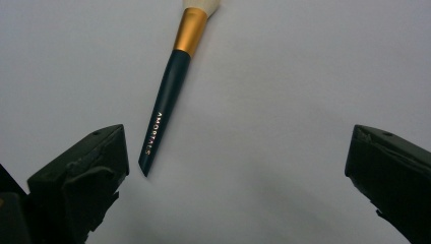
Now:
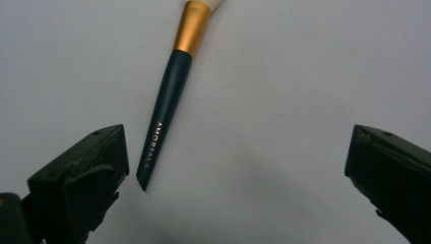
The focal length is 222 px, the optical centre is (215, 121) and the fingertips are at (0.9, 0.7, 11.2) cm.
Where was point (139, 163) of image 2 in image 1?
[141, 150]
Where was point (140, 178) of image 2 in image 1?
[142, 164]
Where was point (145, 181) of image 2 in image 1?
[147, 168]
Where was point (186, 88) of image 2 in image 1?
[185, 84]
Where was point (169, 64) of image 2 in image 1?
[169, 62]
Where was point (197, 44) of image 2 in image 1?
[195, 45]
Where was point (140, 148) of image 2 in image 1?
[142, 137]
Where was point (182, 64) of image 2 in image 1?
[181, 62]
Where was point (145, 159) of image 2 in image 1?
[147, 146]
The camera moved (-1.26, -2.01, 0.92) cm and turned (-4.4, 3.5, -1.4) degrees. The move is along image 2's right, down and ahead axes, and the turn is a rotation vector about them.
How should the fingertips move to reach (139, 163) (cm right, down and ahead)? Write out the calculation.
Match in image 1: (141, 150)
Lens distortion: small
With the camera's turn undone = (141, 150) rotated by (4.4, -3.5, 1.4) degrees = (126, 131)
Parallax in y = 131 - 163 = -32 px
Pixels from centre = 131 - 121 = 10 px
Depth = (focal length * move down - pixels from centre * move ahead) / parallax = (222 * (-2.01) - 10 * 0.92) / (-32) = (-446.22 - 9.2) / (-32) = -455.42 / (-32) = 14.2 cm
Right of the camera = (x - centre x) * depth / focal length = (139 - 215) * 14.2 / 222 = -4.9 cm
Down from the camera = (y - centre y) * depth / focal length = (163 - 121) * 14.2 / 222 = 2.7 cm
Offset = (right, down, depth) - fingertips = (-4.9, 2.7, 14.2) - (0.9, 0.7, 11.2) = (-5.8, 2.0, 3.0) cm
Between the fingers? no
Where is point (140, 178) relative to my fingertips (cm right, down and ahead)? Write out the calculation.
Match in image 1: (142, 164)
Lens distortion: small
With the camera's turn undone = (142, 164) rotated by (4.4, -3.5, 1.4) degrees = (127, 145)
Parallax in y = 145 - 178 = -33 px
Pixels from centre = 145 - 121 = 24 px
Depth = (focal length * move down - pixels from centre * move ahead) / parallax = (222 * (-2.01) - 24 * 0.92) / (-33) = (-446.22 - 22.08) / (-33) = -468.3 / (-33) = 14.2 cm
Right of the camera = (x - centre x) * depth / focal length = (140 - 215) * 14.2 / 222 = -4.8 cm
Down from the camera = (y - centre y) * depth / focal length = (178 - 121) * 14.2 / 222 = 3.6 cm
Offset = (right, down, depth) - fingertips = (-4.8, 3.6, 14.2) - (0.9, 0.7, 11.2) = (-5.7, 2.9, 3.0) cm
Between the fingers? no
